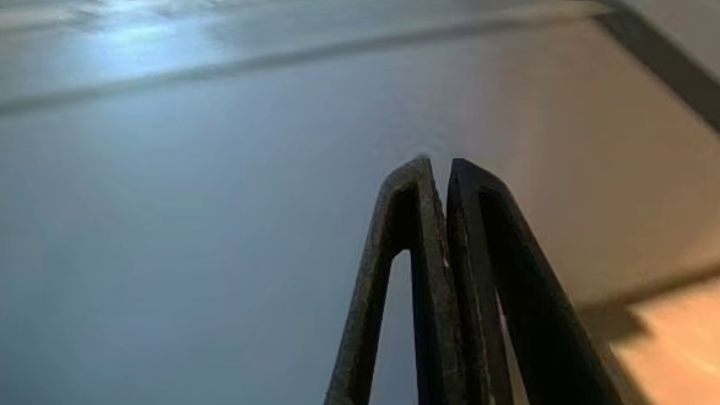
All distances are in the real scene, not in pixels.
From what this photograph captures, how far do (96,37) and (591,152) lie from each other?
1.823 ft

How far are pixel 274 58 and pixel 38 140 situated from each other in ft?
0.616

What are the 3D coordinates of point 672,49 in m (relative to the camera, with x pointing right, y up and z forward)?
(0.189, 0.093, 0.478)

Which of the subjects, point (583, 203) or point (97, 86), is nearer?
point (97, 86)

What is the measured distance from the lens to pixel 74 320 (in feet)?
2.445

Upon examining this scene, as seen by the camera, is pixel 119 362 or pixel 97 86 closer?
pixel 97 86

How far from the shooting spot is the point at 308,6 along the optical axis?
61.1 centimetres

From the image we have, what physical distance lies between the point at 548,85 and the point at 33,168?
0.471 meters

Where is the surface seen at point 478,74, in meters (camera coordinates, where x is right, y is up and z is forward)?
(0.108, 0.118, 0.727)

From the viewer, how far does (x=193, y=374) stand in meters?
0.877

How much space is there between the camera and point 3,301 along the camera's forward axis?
69.4 centimetres

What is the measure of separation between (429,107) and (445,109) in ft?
0.058

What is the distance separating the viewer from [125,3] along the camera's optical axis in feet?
1.846

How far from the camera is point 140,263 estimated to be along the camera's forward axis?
72.7 cm

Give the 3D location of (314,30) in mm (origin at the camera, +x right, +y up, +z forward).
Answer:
(-36, 136, 627)

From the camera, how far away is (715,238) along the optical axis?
116.1cm

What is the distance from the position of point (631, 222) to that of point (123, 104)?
0.685 meters

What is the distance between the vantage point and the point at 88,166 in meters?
0.632

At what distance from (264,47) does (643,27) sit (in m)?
0.281

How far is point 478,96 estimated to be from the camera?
749 millimetres

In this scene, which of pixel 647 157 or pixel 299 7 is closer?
pixel 299 7
